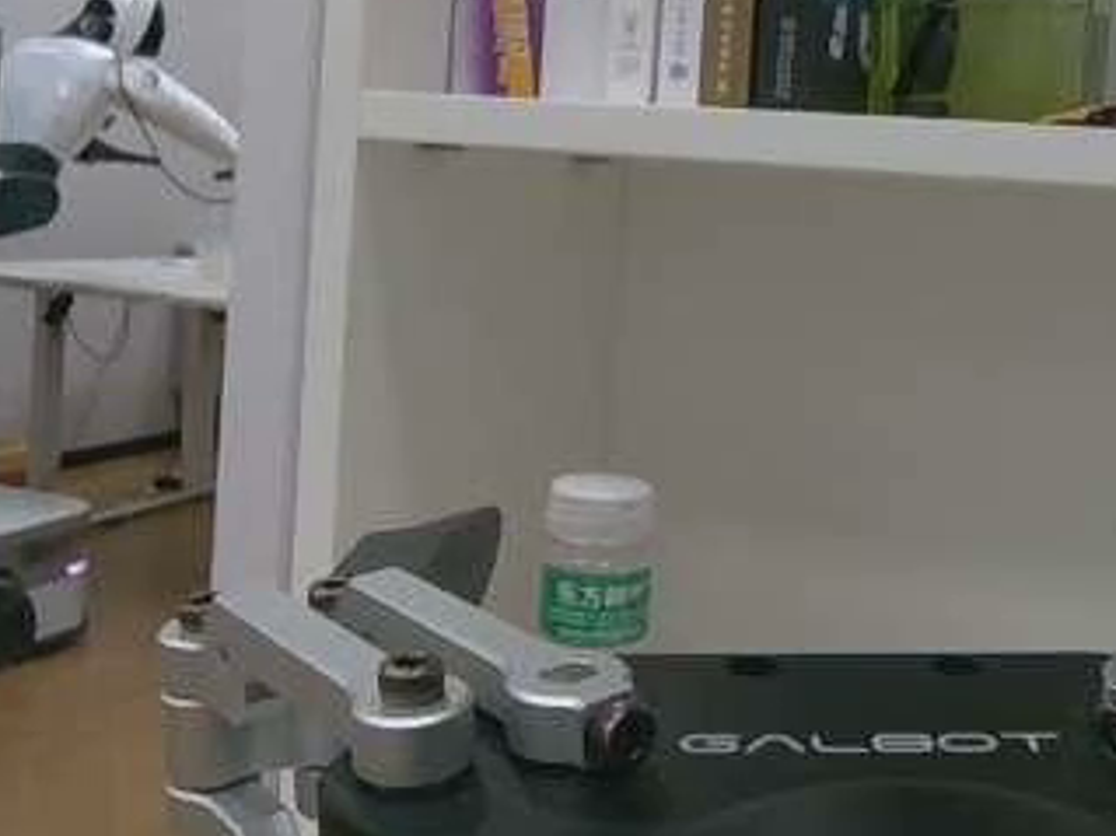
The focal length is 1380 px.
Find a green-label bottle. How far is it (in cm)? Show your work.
Location: (599, 561)
Endpoints: (547, 561), (652, 561)
Size in pixels = 652 - 547 = 105 px
Physical size ≈ 3.9 cm
Depth = focal length * physical size / size in pixels = 1380 * 3.9 / 105 = 51.3 cm
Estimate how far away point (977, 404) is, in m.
0.676
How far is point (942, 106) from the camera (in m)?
0.559
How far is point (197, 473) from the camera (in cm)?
404.5
